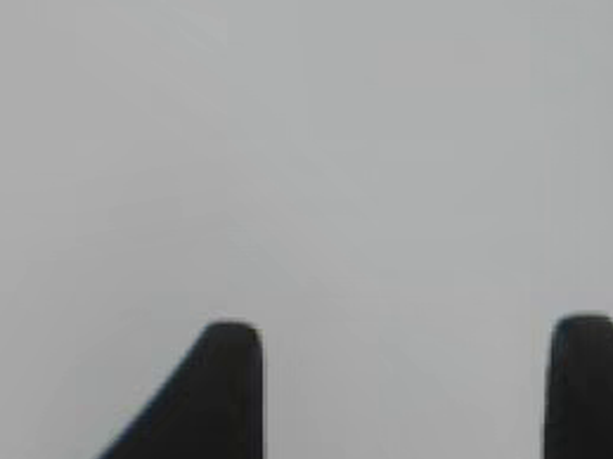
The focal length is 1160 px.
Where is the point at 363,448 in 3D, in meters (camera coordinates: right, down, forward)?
(0.018, 0.068, 0.380)

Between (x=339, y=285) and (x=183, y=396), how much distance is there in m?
0.316

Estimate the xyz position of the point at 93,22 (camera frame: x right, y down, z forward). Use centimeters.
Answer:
(-9.5, -9.2, 51.9)

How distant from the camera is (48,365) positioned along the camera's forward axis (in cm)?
41.0

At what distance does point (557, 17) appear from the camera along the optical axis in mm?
496

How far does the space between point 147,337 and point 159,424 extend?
0.316 metres

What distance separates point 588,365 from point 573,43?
40.3 centimetres

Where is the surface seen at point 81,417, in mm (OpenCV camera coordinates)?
(-72, 60, 397)

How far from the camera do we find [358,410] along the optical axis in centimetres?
38.8

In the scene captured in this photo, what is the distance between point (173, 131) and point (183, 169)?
2.1 cm

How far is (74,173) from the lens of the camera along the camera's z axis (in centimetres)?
46.3

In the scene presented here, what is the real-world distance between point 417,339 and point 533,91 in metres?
0.128

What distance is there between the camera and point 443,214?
1.426 feet

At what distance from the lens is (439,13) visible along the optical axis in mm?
504

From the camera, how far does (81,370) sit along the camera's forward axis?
0.407 metres

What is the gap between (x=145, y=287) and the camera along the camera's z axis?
42.6cm

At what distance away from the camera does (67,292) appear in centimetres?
42.8

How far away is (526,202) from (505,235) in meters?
0.018
